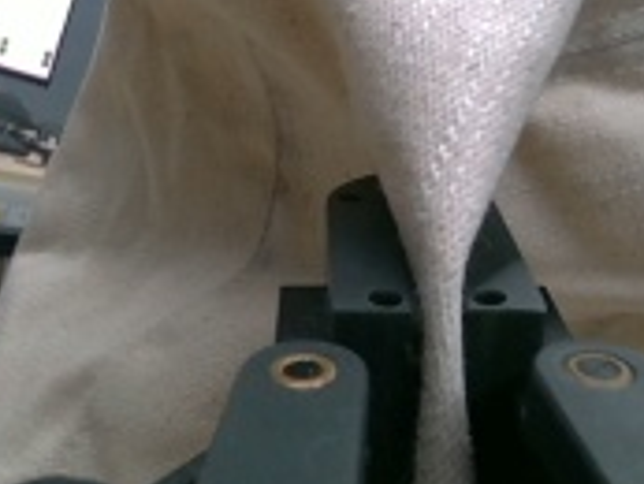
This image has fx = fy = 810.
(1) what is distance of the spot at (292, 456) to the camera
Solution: It's roughly 6.3 cm from the lens.
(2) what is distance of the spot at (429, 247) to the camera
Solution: It's roughly 9.0 cm from the lens.
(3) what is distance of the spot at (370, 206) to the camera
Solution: It's roughly 11.1 cm from the lens.
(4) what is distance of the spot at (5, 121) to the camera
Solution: It's roughly 203.3 cm from the lens.
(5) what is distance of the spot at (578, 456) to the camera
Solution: It's roughly 6.4 cm from the lens.
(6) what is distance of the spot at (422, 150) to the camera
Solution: It's roughly 9.3 cm from the lens.
